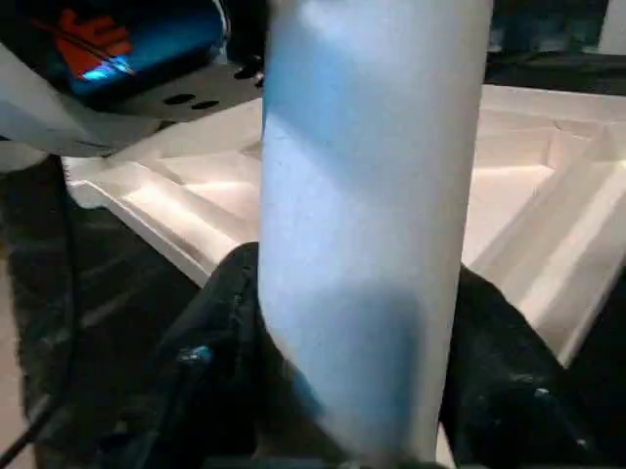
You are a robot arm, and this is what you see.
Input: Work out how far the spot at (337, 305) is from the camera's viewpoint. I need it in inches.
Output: 2.8 inches
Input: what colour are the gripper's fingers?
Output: black
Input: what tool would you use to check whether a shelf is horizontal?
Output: a spirit level
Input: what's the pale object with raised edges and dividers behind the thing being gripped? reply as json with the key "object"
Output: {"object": "tray"}
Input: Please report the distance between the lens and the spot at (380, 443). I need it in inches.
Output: 3.0 inches
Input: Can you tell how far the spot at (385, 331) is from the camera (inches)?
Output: 2.8 inches
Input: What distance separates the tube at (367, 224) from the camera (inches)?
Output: 2.7 inches
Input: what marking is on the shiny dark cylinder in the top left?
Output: a red hand-like shape
